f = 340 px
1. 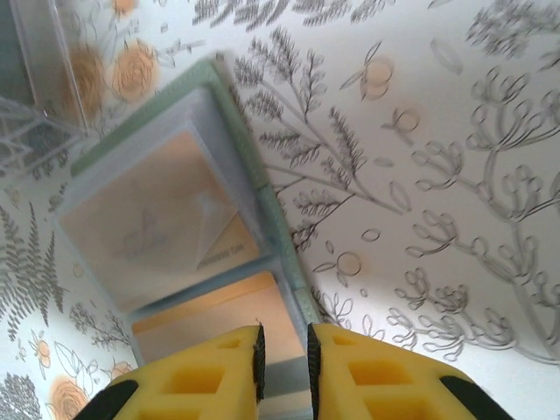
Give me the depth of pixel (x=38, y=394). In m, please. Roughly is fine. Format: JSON {"answer_m": 0.22}
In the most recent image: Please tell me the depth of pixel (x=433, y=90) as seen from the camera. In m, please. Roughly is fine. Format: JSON {"answer_m": 0.11}
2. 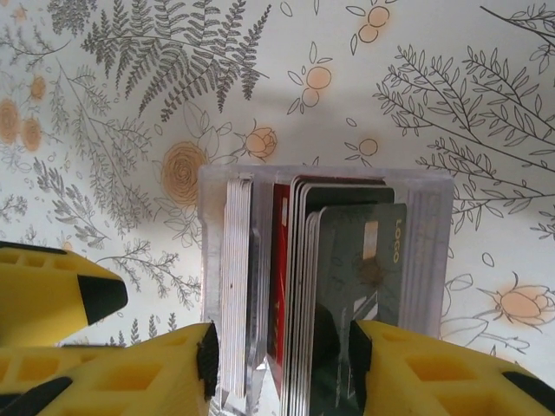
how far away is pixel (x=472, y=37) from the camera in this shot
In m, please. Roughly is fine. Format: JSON {"answer_m": 0.14}
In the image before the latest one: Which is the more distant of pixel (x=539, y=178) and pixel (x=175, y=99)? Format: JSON {"answer": "pixel (x=175, y=99)"}
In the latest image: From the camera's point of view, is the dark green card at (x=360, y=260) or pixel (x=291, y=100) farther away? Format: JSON {"answer": "pixel (x=291, y=100)"}
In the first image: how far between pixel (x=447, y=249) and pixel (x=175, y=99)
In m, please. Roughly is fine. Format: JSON {"answer_m": 0.13}
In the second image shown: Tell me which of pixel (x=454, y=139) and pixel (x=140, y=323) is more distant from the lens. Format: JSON {"answer": "pixel (x=140, y=323)"}
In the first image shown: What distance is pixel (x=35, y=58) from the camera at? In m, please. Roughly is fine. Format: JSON {"answer_m": 0.20}
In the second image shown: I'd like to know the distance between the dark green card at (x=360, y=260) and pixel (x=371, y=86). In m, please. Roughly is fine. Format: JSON {"answer_m": 0.09}
